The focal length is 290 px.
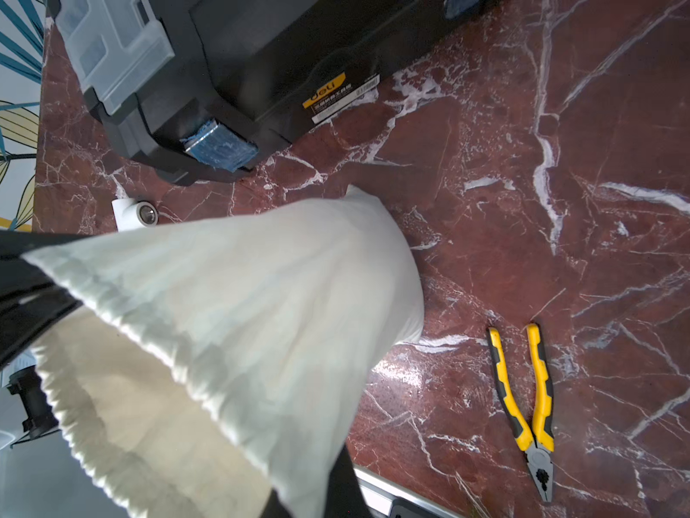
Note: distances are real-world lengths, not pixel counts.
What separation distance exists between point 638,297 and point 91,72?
54.6 centimetres

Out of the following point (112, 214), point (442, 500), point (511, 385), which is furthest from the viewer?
point (112, 214)

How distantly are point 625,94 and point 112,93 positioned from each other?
471 mm

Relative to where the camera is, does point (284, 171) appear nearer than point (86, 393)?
No

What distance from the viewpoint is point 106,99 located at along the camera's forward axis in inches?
8.80

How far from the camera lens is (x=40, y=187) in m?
0.493

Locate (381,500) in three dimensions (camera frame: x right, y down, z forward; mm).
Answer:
(44, 296, 394)

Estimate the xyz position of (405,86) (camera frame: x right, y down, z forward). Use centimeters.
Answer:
(6.8, -18.8, 34.7)

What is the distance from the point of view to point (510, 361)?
0.350 metres

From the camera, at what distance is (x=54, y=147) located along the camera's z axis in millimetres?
476

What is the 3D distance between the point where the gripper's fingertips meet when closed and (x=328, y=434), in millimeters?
24

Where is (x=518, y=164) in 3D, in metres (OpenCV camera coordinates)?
(0.182, -0.095, 0.332)

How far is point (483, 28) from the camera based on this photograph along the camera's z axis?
326mm

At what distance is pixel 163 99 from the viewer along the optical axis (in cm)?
21.9

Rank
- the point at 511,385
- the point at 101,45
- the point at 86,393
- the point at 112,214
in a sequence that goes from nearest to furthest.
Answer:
the point at 86,393
the point at 101,45
the point at 511,385
the point at 112,214

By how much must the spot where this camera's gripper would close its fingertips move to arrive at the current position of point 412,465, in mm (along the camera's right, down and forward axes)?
(93, 195, 290)

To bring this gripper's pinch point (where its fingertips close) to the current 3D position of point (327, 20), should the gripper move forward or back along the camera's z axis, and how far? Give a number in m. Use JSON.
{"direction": "forward", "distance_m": 0.120}

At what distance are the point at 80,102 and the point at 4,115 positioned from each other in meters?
0.188

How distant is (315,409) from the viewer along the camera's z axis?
0.077 metres

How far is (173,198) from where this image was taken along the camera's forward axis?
1.404 feet

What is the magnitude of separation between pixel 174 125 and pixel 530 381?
436mm

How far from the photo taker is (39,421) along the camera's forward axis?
33.9cm

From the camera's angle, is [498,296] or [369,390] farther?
[369,390]

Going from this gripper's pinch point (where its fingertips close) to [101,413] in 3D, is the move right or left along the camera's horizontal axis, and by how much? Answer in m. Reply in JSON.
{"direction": "left", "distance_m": 0.103}

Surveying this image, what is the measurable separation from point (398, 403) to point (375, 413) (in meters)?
0.034

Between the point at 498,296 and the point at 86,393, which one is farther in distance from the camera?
the point at 498,296

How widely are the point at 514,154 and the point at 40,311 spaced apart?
0.395m
